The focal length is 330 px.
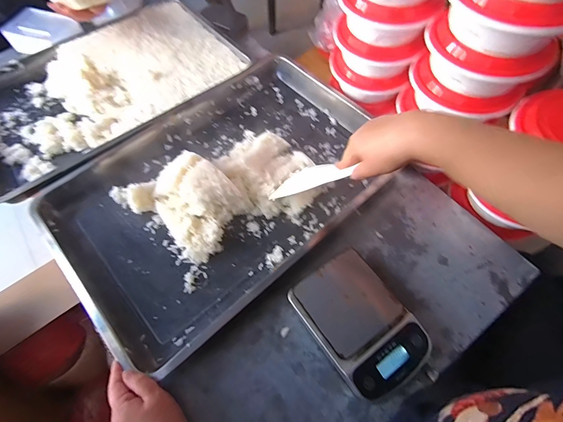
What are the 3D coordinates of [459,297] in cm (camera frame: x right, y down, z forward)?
(28.1, 13.8, 52.8)

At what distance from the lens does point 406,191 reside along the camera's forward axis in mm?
621

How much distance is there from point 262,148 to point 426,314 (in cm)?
39.2

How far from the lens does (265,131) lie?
2.256ft

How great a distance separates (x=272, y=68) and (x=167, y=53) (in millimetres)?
249

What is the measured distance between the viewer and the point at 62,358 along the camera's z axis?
2.602 feet

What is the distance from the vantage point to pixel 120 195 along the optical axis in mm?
582

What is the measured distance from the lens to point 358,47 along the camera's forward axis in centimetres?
59.0

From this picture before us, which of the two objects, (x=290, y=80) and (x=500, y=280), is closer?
(x=500, y=280)

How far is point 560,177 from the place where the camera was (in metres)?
0.281

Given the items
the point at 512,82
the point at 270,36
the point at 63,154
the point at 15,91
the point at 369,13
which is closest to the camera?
the point at 512,82

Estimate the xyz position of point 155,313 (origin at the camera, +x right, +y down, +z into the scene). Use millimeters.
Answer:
(-199, 161, 508)

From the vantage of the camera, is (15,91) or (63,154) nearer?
(63,154)

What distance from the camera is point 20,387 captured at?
698 mm

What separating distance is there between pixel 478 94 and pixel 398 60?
159 mm

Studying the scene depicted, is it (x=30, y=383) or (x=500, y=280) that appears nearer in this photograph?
(x=500, y=280)

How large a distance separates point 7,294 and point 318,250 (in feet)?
2.329

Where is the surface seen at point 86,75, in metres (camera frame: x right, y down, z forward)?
(-0.438, -0.304, 0.724)

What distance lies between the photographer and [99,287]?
50.5 cm

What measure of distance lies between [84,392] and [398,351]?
0.788m

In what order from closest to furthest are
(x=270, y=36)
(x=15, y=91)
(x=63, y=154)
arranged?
(x=63, y=154)
(x=15, y=91)
(x=270, y=36)

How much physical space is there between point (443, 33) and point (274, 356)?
0.525 meters

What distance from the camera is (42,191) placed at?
1.859ft
